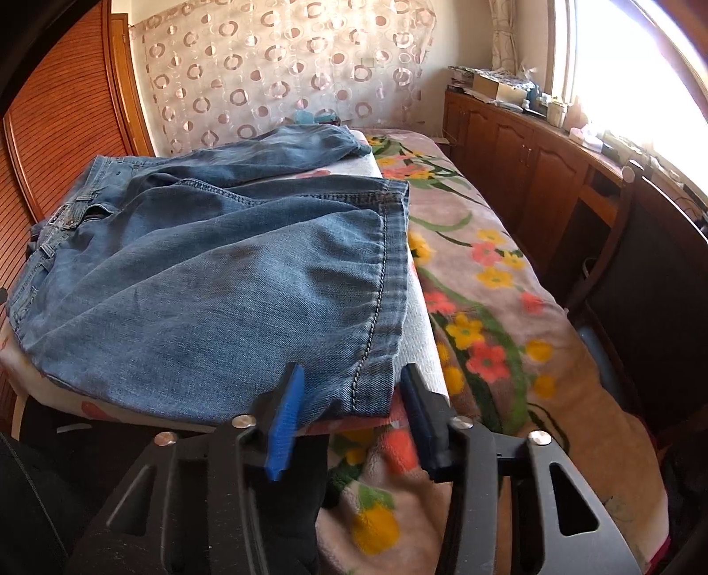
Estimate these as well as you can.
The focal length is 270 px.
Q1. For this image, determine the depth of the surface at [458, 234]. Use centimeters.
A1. 69.6 cm.

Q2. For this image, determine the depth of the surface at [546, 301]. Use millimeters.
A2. 513 mm.

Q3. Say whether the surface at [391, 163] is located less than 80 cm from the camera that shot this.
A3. No.

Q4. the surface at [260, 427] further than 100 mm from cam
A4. No.

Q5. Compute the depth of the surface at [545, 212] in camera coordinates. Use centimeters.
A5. 95.9 cm.

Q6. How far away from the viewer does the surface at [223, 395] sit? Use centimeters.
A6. 10.8 cm.

